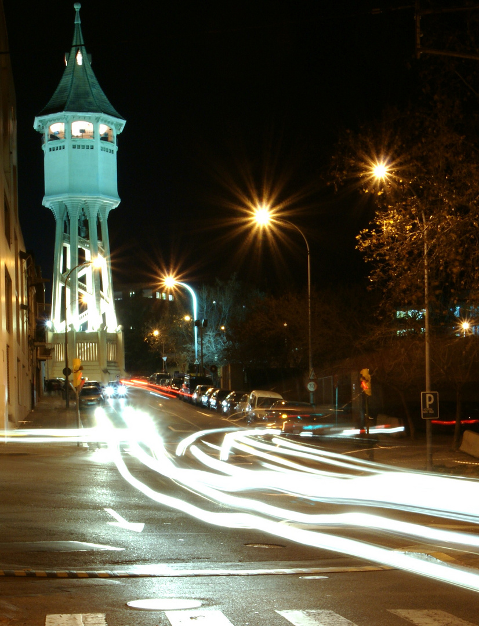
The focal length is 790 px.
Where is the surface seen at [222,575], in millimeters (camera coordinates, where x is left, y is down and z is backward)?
(182, 2803, -8469)

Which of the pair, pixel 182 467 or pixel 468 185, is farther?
pixel 182 467

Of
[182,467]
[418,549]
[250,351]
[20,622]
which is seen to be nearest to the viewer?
[20,622]

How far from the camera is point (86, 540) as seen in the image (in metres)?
10.5

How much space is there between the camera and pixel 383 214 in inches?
671

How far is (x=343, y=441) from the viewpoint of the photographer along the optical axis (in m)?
29.5

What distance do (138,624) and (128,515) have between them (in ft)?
21.7

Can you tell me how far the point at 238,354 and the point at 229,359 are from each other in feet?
10.0

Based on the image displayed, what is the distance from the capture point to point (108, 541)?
10.5 meters

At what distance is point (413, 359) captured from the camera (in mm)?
28125

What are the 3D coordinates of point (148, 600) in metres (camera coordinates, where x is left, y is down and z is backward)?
(0.83, 2.63, -7.26)

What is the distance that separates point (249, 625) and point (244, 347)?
5183 cm

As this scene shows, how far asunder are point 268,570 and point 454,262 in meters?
8.36

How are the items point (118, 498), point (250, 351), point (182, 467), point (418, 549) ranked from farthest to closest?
point (250, 351) → point (182, 467) → point (118, 498) → point (418, 549)

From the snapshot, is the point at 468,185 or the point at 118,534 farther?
the point at 468,185

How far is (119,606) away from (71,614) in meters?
0.49

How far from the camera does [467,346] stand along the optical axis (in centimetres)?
2481

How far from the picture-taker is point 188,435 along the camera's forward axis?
32.8 metres

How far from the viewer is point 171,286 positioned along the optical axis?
55.8m

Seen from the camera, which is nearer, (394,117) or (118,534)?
(118,534)

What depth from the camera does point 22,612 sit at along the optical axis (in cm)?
674

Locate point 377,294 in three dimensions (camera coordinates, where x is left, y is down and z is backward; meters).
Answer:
(-8.14, -1.07, -46.75)

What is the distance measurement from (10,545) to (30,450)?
1637 centimetres
